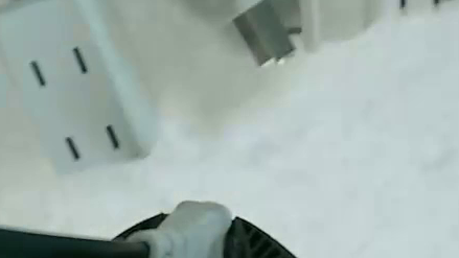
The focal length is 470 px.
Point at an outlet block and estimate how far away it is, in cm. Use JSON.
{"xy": [76, 92], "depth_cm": 11.9}
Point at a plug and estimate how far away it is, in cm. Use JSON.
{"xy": [191, 250], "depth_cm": 11.9}
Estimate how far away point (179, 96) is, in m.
0.147
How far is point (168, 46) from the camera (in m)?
0.140
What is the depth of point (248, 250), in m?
0.117
